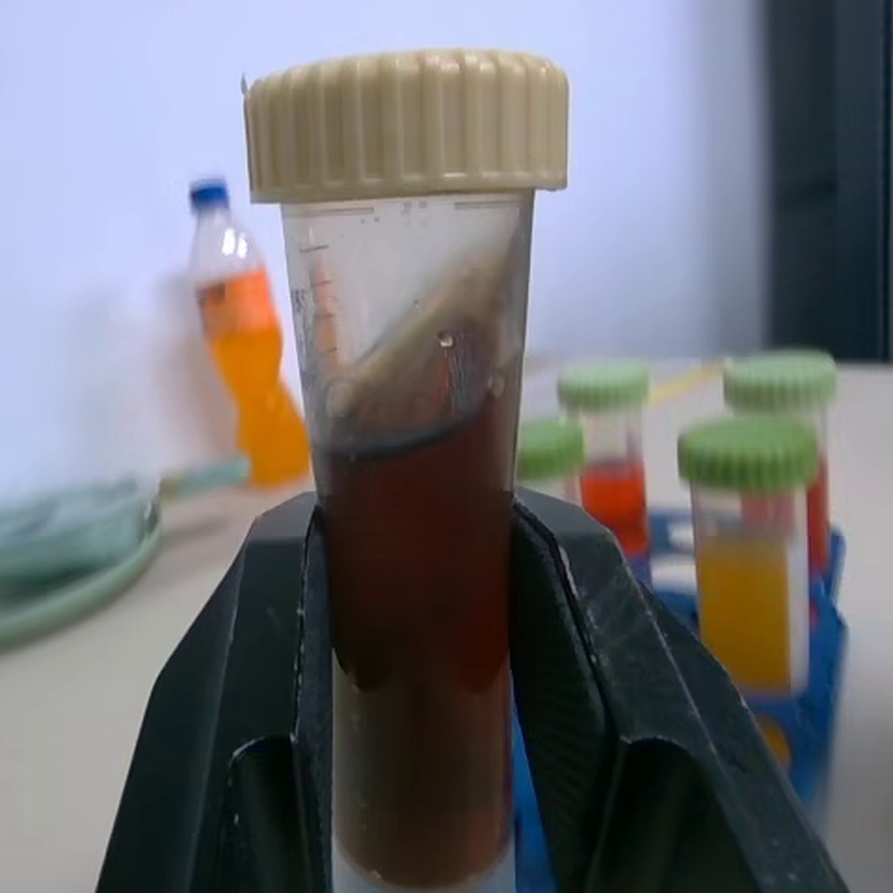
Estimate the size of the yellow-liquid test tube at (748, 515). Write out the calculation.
Real span: about 7.9 cm
Endpoints: (748, 417), (748, 693)
Span in pixels = 693 - 417 = 276 px
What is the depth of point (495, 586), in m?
0.084
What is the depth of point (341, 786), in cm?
9.6
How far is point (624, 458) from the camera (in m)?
0.281
